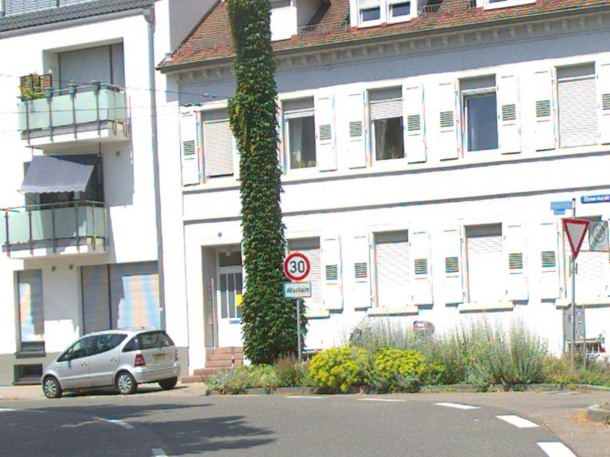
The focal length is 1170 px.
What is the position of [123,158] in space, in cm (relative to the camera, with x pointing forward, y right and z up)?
(3465, -513, 189)

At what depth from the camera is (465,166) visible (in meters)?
29.8

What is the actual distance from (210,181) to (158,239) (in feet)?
7.28

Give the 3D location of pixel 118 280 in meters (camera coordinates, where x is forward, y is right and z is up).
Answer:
(34.85, -5.39, -1.44)

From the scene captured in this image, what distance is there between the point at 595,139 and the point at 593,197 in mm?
1393

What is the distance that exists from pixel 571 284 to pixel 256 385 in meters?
8.40

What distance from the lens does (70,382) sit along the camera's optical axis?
1206 inches

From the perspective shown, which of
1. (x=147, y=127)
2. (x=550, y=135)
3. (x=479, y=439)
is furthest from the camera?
(x=147, y=127)

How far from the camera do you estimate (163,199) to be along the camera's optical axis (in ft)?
111

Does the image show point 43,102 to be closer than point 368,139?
No

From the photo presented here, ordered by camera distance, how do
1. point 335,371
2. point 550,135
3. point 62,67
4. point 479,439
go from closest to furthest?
point 479,439 → point 335,371 → point 550,135 → point 62,67

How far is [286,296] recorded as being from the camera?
2526cm

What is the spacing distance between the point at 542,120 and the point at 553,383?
367 inches

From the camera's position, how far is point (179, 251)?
33.6 m

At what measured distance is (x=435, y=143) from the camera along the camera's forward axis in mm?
30260

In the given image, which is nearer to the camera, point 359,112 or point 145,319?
point 359,112

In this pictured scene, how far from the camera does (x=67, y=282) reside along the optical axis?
1397 inches

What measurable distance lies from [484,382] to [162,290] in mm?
14193

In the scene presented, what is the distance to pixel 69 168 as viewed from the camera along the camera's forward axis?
34.7m

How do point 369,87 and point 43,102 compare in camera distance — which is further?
point 43,102

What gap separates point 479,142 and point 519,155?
3.35 meters

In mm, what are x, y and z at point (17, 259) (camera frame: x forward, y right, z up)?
(35163, -8250, -899)

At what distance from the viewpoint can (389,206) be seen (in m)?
30.8
